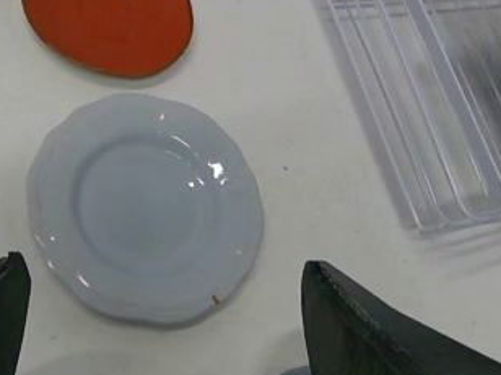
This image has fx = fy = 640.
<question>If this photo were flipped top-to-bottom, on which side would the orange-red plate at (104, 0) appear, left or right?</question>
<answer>left</answer>
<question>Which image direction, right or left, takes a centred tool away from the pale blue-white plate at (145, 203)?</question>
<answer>right</answer>
